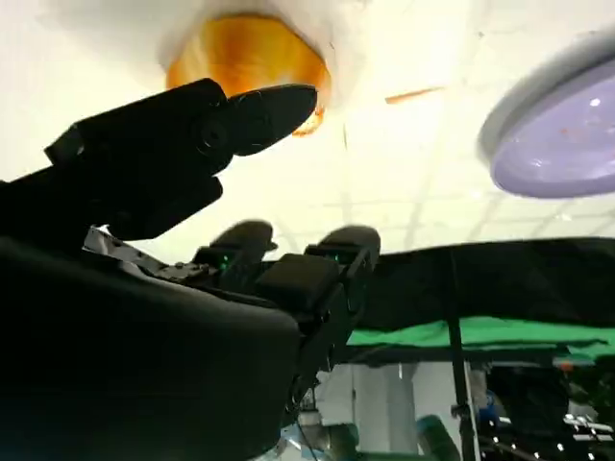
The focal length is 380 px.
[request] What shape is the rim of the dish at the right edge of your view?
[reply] Rounded, like an oval.
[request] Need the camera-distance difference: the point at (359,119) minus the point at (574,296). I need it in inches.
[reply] -20 inches
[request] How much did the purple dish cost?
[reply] Can't tell from the photo.
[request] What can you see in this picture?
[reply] Black gripper fingers reach over a bright white surface with an orange object and part of a pale purple dish on it, with a cluttered room beyond.
